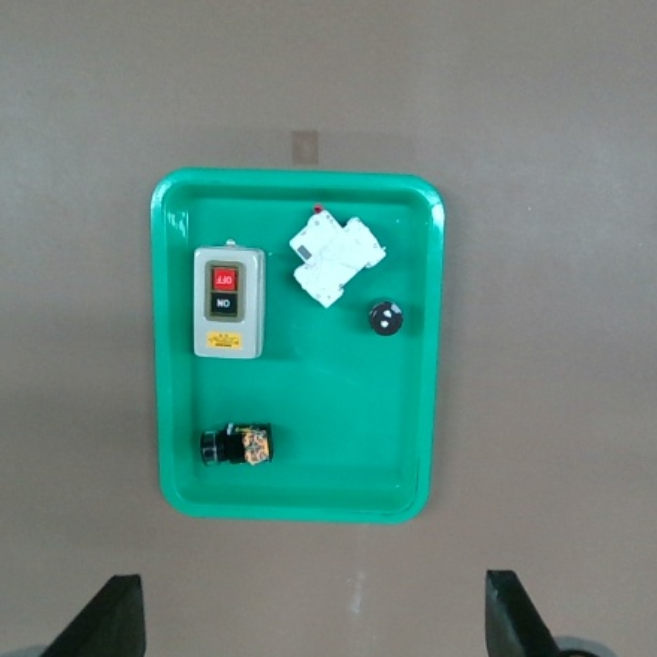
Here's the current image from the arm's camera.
### Depth to the green tray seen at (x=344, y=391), please. (Unit: inches) Digits only.
22.6

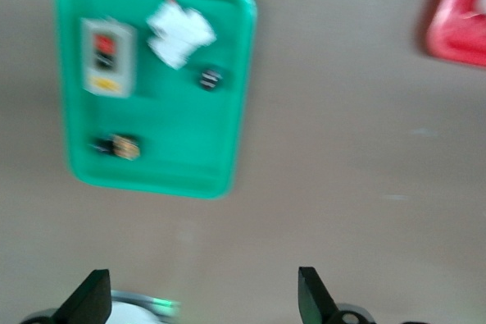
### Depth to the green tray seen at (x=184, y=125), please. (Unit: inches) Digits only.
20.4

